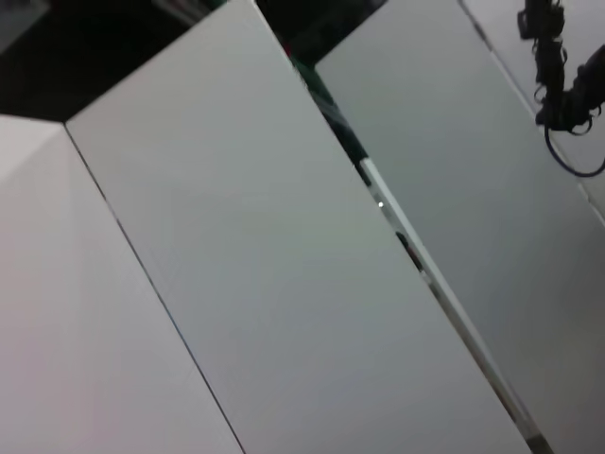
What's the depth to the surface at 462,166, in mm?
1413 millimeters
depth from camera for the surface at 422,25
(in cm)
144.2 centimeters
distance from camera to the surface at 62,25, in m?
2.851 meters
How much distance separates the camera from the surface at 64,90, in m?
3.211 meters
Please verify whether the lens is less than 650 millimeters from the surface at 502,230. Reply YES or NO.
NO
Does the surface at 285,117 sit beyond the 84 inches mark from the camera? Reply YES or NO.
NO
